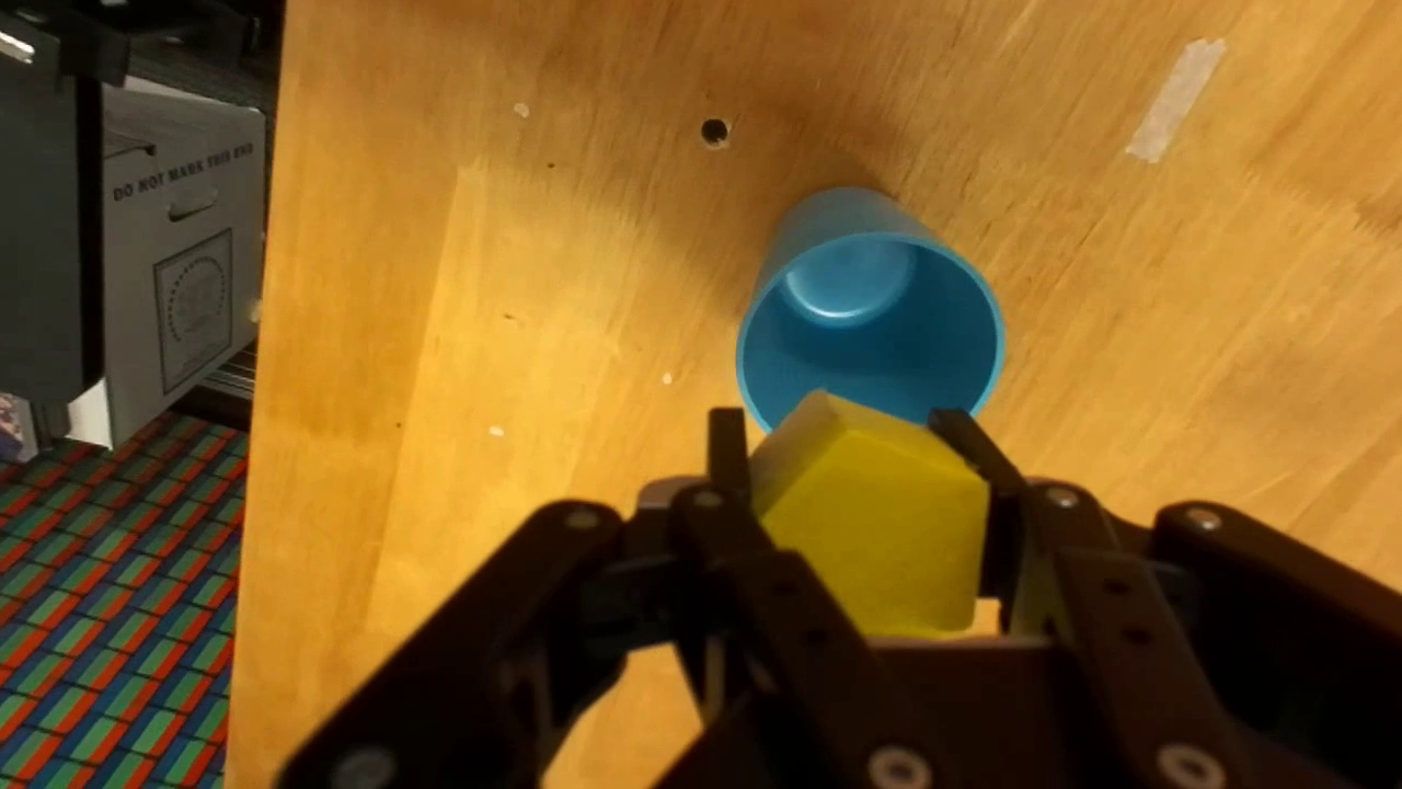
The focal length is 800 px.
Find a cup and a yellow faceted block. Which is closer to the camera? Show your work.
Cup: pixel (873, 319), depth ~ 30.6 cm
Yellow faceted block: pixel (869, 494), depth ~ 13.5 cm
Depths: 13.5 < 30.6
Closer to the camera: yellow faceted block
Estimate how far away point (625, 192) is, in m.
0.305
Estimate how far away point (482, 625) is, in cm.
9.5
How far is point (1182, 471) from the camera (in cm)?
35.2
